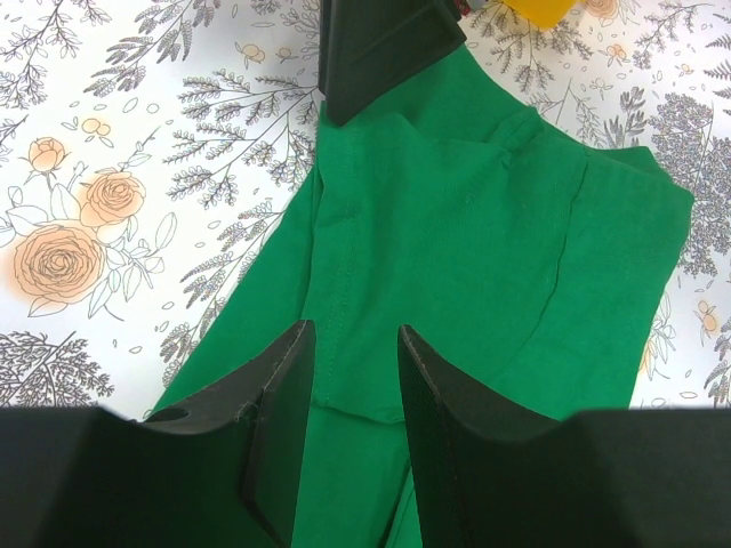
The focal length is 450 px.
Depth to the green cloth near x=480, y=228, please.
25.9cm
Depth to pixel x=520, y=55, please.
32.0cm
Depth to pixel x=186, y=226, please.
23.0cm
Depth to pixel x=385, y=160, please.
26.2cm
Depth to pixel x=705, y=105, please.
35.6cm
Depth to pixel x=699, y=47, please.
37.4cm
